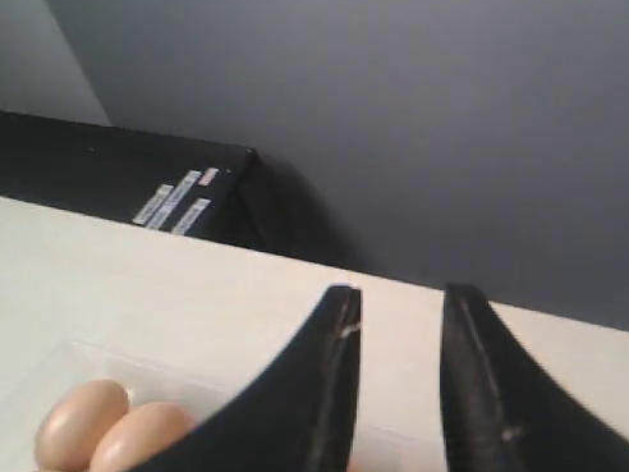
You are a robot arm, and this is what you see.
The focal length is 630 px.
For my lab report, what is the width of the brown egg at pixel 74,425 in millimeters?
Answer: About 34 millimeters.
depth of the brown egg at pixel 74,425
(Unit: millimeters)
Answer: About 361 millimeters.
